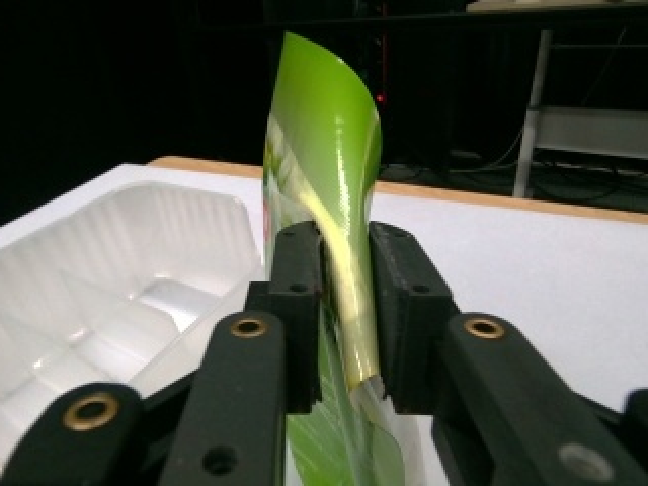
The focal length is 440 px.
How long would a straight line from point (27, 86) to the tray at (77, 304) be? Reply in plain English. Measured point to point, point (27, 86) and the tray at (77, 304) are 999mm apart.
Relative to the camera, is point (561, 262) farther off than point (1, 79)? No
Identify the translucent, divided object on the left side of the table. It is an empty plastic tray with compartments.
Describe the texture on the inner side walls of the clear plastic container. Vertical ridges
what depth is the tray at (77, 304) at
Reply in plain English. The tray at (77, 304) lies at roughly 327mm from the camera.
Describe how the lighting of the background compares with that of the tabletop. The background is very dark, while the tabletop is brightly lit.
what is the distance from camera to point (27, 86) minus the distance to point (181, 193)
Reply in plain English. Compared with point (181, 193), point (27, 86) is farther from the lens by 702mm.
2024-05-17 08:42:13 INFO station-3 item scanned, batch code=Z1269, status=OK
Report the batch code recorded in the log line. The batch code is Z1269.
